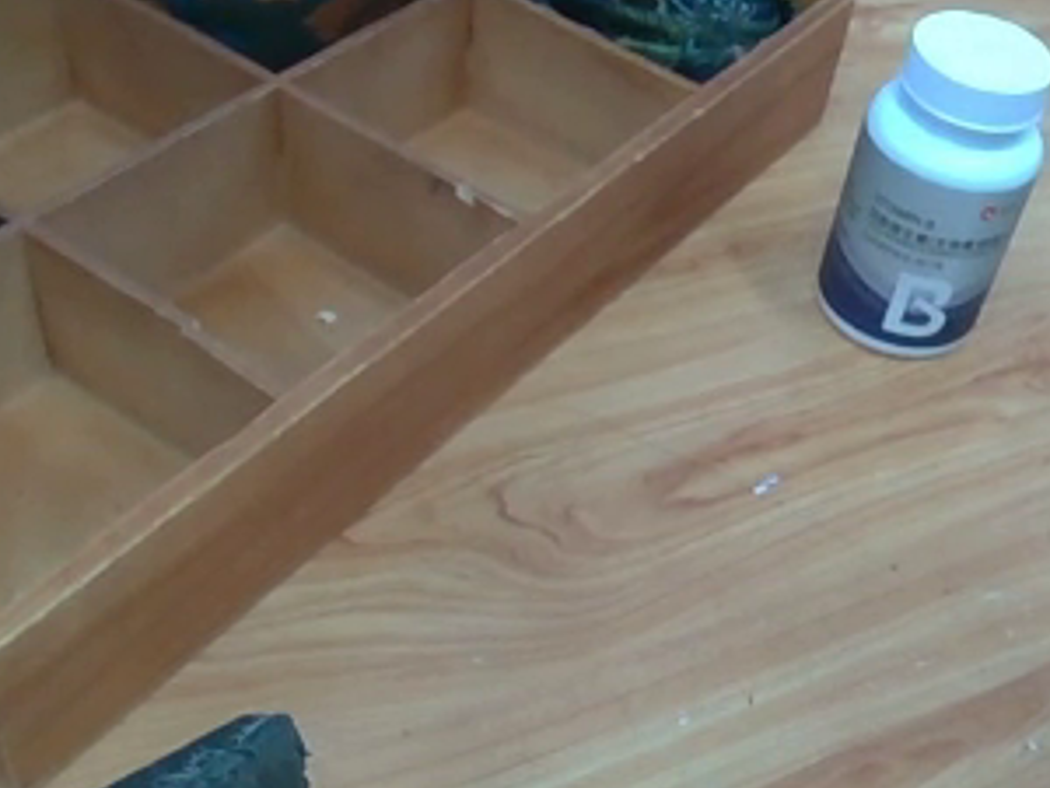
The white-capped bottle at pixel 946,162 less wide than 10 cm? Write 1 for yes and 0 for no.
1
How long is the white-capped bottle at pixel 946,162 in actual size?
About 9.4 cm.
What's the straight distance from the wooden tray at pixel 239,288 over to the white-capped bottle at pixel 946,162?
About 19.4 cm.
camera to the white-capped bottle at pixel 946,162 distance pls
About 36.0 cm.
